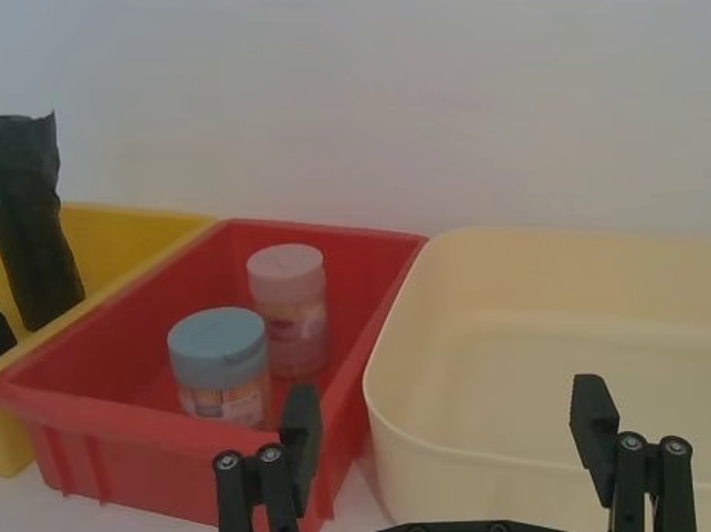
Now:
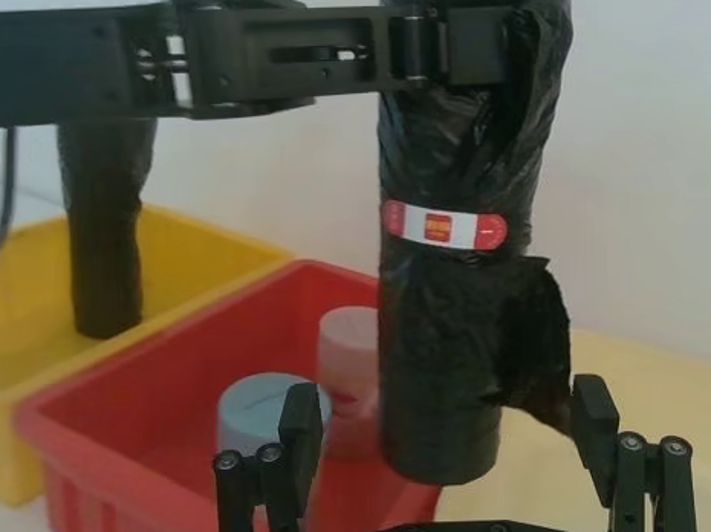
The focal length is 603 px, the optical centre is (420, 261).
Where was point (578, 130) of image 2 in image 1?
[445, 49]
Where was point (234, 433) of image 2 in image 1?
[187, 359]
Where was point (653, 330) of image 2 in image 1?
[549, 214]
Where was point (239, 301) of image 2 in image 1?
[172, 264]
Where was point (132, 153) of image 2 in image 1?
[37, 150]
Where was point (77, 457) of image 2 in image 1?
[55, 408]
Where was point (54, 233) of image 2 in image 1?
out of view
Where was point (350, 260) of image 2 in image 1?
[272, 213]
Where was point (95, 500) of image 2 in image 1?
[81, 443]
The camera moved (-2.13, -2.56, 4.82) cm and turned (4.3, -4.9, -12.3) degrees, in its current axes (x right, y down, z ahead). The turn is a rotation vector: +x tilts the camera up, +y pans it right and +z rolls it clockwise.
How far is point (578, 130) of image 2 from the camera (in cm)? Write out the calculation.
In image 1: (445, 49)
Lens distortion: small
With the camera's turn undone = (445, 49) rotated by (-4.3, 4.9, 12.3) degrees = (535, 112)
Disparity in x = 535 - 578 = -43 px
Pixels from centre = 535 - 420 = 115 px
Depth = (focal length · move right - pixels from centre · move ahead) / disparity = (603 · (-2.13) - 115 · 4.82) / (-43) = (-1284.39 - 554.3) / (-43) = -1838.69 / (-43) = 42.8 cm
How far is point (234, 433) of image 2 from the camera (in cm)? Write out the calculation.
In image 1: (187, 359)
Lens distortion: small
With the camera's turn undone = (187, 359) rotated by (-4.3, 4.9, 12.3) degrees = (222, 356)
Disparity in y = 356 - 433 = -77 px
Pixels from centre = 356 - 261 = 95 px
Depth = (focal length · move down - pixels from centre · move ahead) / disparity = (603 · (-2.56) - 95 · 4.82) / (-77) = (-1543.68 - 457.9) / (-77) = -2001.58 / (-77) = 26.0 cm
